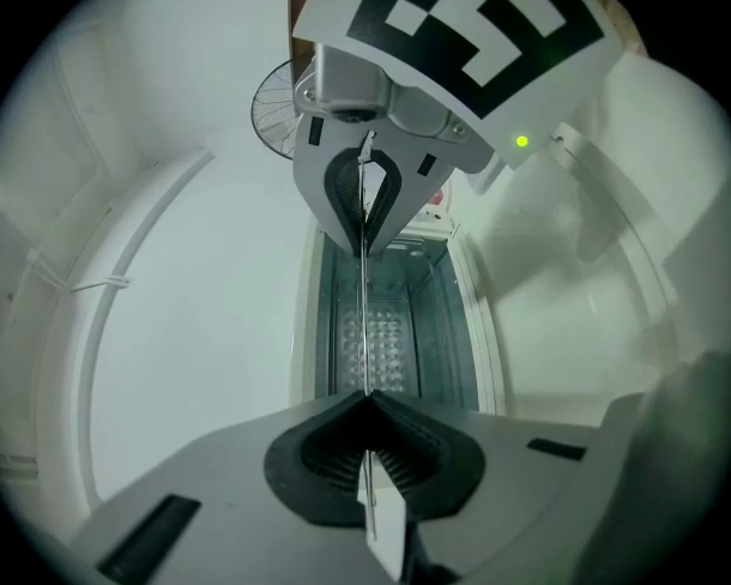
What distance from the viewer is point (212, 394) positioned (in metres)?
0.35

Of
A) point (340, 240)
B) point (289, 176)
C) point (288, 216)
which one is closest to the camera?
point (340, 240)

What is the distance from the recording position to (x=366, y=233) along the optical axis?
0.13 m

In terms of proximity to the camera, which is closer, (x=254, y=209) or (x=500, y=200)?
(x=500, y=200)

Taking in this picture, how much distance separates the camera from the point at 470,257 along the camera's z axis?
0.26m

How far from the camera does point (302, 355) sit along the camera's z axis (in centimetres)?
18.6

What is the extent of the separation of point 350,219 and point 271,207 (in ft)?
2.46

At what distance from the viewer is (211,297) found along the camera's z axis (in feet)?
1.56

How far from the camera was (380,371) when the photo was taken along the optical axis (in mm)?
412

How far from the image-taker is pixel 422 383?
0.38 meters

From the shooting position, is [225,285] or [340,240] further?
[225,285]

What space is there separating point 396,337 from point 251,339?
389 millimetres

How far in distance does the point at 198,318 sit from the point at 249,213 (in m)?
0.47

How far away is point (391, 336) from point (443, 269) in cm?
21.5

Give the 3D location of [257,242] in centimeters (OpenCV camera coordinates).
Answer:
(-39.3, -18.4, 58.8)

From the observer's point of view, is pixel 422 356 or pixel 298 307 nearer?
pixel 298 307

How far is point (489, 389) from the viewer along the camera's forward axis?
7.44 inches

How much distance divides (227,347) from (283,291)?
227 millimetres

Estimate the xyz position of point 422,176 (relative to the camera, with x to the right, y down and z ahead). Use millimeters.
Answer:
(31, -63, 87)

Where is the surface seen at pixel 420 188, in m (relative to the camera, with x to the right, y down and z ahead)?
(0.031, -0.059, 0.093)

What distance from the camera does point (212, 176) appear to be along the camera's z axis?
32.74 inches

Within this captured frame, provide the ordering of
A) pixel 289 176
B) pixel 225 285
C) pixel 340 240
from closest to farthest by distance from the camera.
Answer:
pixel 340 240 < pixel 225 285 < pixel 289 176

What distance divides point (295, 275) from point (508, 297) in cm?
52.8
